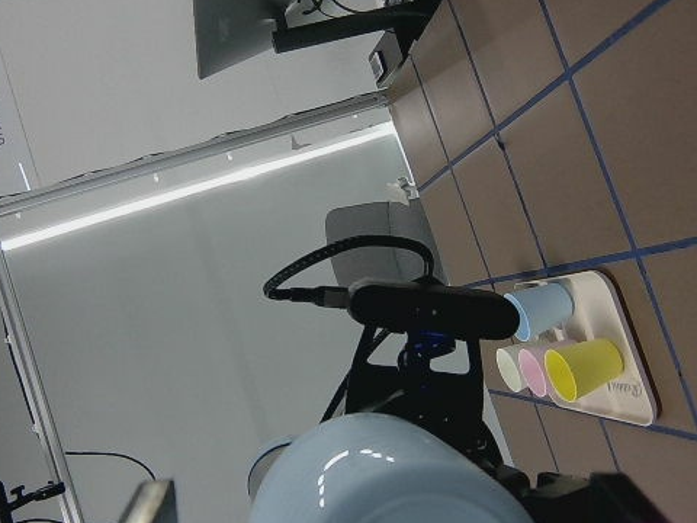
deeper of pixel (x=658, y=116) and pixel (x=41, y=440) ... Pixel (x=41, y=440).
range to pixel (x=414, y=147) ... 148.4 centimeters.
pixel (x=648, y=515) distance to camera ... 12.7 centimeters.
viewer distance to pixel (x=208, y=28) ... 121.3 centimeters.
pixel (x=594, y=422) distance to camera ... 108.6 centimeters.
camera-to-pixel (x=469, y=140) distance ... 119.9 centimeters.
